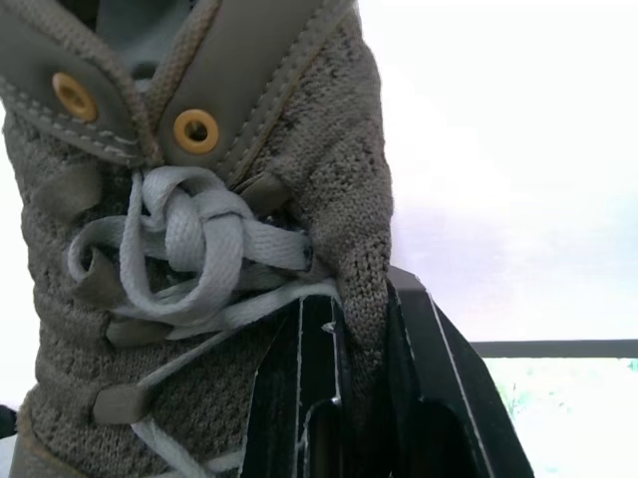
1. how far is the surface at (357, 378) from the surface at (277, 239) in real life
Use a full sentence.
The vector from the surface at (277, 239) to the surface at (357, 378) has a length of 31 mm.
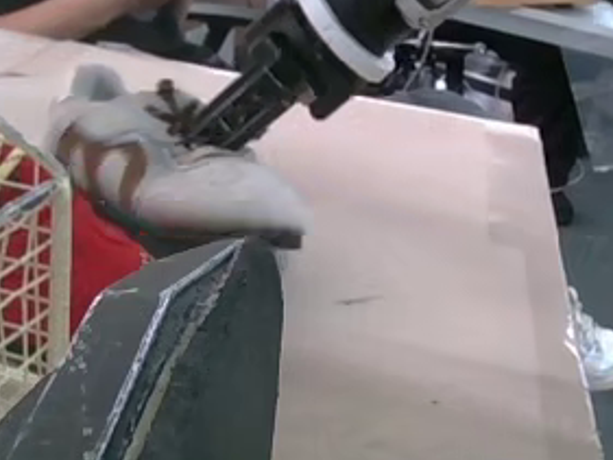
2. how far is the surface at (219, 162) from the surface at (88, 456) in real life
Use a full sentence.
The vector from the surface at (88, 456) to the surface at (219, 162) has a length of 363 mm.
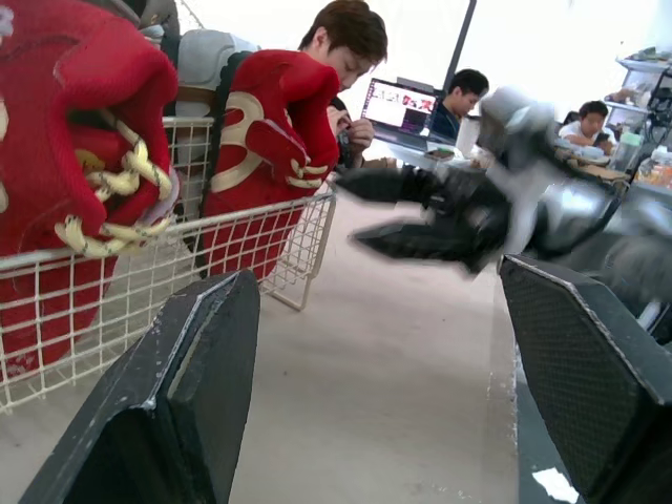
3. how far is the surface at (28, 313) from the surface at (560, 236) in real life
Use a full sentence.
The vector from the surface at (560, 236) to the surface at (28, 313) has a length of 316 mm.
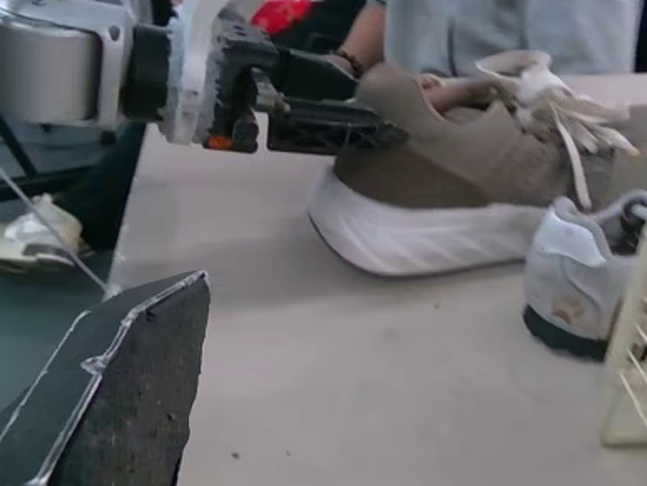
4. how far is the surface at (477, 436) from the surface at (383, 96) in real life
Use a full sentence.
The vector from the surface at (383, 96) to the surface at (477, 436) has a length of 182 mm.
